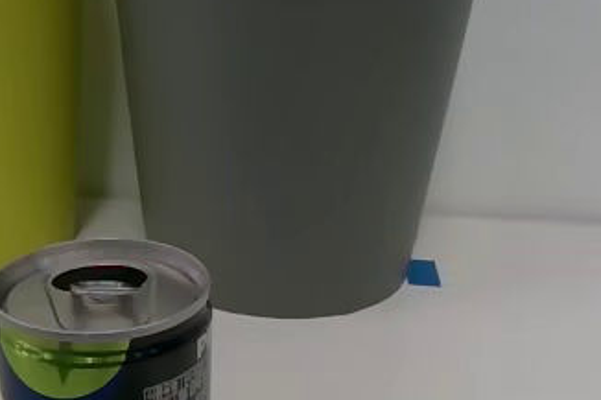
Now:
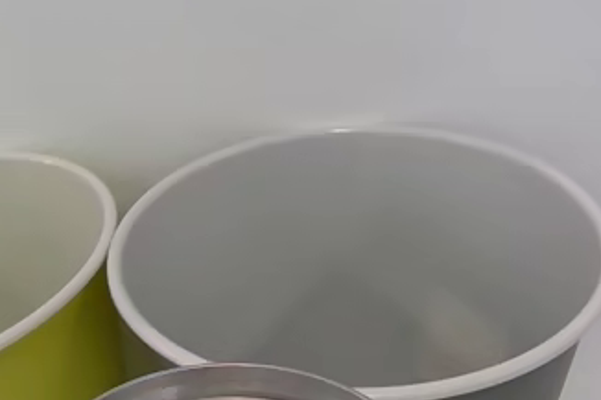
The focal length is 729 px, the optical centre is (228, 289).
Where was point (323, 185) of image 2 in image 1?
out of view
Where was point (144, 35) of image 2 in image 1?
out of view
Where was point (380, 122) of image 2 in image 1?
out of view
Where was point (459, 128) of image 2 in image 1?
out of view
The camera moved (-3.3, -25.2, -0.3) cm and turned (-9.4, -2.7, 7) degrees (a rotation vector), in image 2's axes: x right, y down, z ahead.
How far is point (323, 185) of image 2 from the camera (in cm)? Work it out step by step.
In image 1: out of view, so can't triangulate
Depth by eye ≈ 40.1 cm
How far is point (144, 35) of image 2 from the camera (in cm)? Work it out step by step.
In image 1: out of view, so can't triangulate
Depth by eye ≈ 36.9 cm
